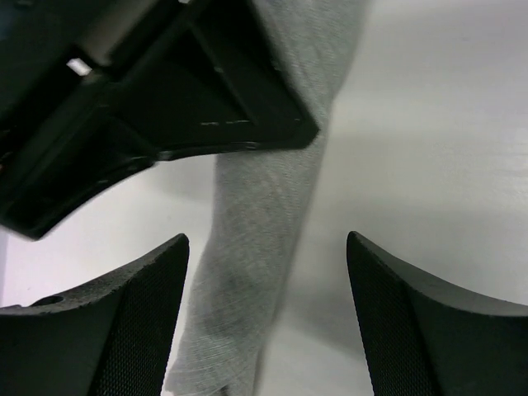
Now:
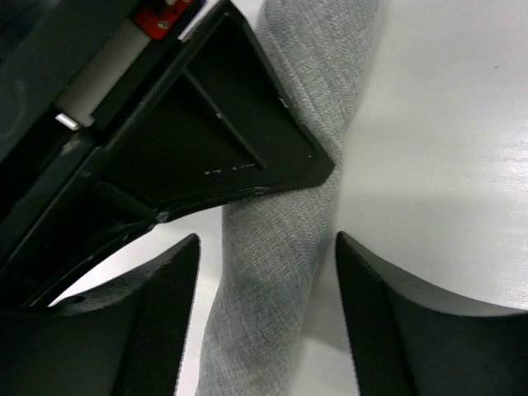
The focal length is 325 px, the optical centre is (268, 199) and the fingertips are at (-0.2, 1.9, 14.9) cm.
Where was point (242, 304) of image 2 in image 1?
[229, 250]
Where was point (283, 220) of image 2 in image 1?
[271, 176]
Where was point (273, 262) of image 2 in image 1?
[259, 214]
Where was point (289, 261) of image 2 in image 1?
[273, 213]
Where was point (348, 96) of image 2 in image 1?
[334, 66]
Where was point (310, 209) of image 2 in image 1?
[295, 168]
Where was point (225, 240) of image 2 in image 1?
[217, 192]
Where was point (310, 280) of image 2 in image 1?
[293, 232]
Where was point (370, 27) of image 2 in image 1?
[357, 3]
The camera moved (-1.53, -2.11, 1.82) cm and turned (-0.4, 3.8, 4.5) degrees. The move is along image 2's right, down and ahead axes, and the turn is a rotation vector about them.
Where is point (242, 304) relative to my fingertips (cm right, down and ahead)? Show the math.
Same point in image 1: (229, 250)
Lens distortion: small
Without the rotation = (229, 250) rotated by (0.4, -3.8, -4.5) degrees = (211, 252)
Parallax in y = 252 - 304 = -52 px
Pixels from centre = 252 - 199 = 53 px
Depth = (focal length × move down - pixels from centre × move ahead) / parallax = (325 × (-2.11) - 53 × 1.82) / (-52) = (-685.75 - 96.46) / (-52) = -782.21 / (-52) = 15.0 cm
Right of the camera = (x - centre x) × depth / focal length = (242 - 268) × 15.0 / 325 = -1.2 cm
Down from the camera = (y - centre y) × depth / focal length = (304 - 199) × 15.0 / 325 = 4.8 cm
From the fingertips = (right, down, depth) - fingertips = (-1.2, 4.8, 15.0) - (-0.2, 1.9, 14.9) = (-1.0, 2.9, 0.1) cm
Between the fingers? no
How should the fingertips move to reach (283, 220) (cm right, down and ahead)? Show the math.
Same point in image 1: (271, 176)
Lens distortion: small
Without the rotation = (271, 176) rotated by (0.4, -3.8, -4.5) degrees = (248, 174)
Parallax in y = 174 - 220 = -46 px
Pixels from centre = 174 - 199 = -25 px
Depth = (focal length × move down - pixels from centre × move ahead) / parallax = (325 × (-2.11) - (-25) × 1.82) / (-46) = (-685.75 - (-45.5)) / (-46) = -640.25 / (-46) = 13.9 cm
Right of the camera = (x - centre x) × depth / focal length = (283 - 268) × 13.9 / 325 = 0.6 cm
Down from the camera = (y - centre y) × depth / focal length = (220 - 199) × 13.9 / 325 = 0.9 cm
From the fingertips = (right, down, depth) - fingertips = (0.6, 0.9, 13.9) - (-0.2, 1.9, 14.9) = (0.8, -1.0, -1.0) cm
Between the fingers? maybe
